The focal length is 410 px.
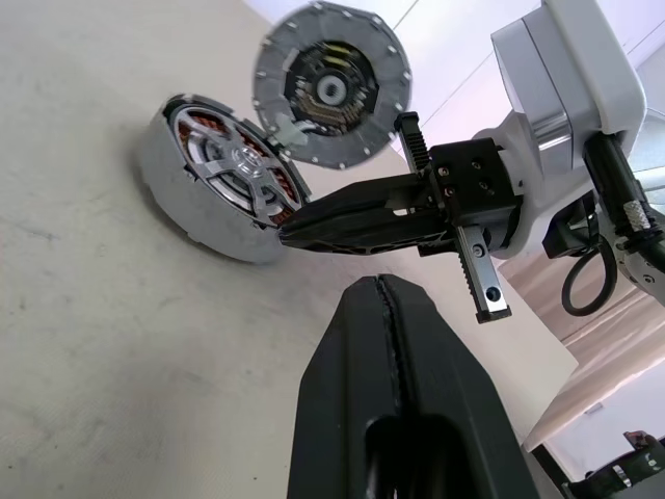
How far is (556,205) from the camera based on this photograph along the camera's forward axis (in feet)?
0.53

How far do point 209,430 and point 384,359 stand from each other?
84 mm

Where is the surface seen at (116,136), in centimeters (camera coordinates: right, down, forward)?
(-10.1, -5.2, 19.1)

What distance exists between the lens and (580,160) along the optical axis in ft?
0.48

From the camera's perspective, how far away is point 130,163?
0.605ft

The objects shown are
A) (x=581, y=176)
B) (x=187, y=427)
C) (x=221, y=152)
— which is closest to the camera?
(x=187, y=427)

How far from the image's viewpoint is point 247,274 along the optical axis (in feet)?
0.62

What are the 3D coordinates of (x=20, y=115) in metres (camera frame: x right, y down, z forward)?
(-0.122, -0.052, 0.160)

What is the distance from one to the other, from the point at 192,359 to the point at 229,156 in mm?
98

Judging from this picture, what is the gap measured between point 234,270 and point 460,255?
100mm

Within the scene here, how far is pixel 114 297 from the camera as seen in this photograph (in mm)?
134

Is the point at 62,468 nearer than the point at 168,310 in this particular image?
Yes

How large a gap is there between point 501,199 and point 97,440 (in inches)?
6.31

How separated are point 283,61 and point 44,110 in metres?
0.11

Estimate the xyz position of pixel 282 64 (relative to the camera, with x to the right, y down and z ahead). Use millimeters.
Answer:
(-26, -96, 216)

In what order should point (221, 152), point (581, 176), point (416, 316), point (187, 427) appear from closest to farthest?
point (416, 316), point (187, 427), point (581, 176), point (221, 152)

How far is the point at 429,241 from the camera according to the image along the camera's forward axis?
191mm

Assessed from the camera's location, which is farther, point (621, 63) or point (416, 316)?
point (621, 63)

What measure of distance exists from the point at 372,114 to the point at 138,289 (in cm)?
14.6

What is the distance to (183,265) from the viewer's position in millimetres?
165

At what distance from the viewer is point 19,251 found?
12.2cm

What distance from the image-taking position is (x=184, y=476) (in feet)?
0.36
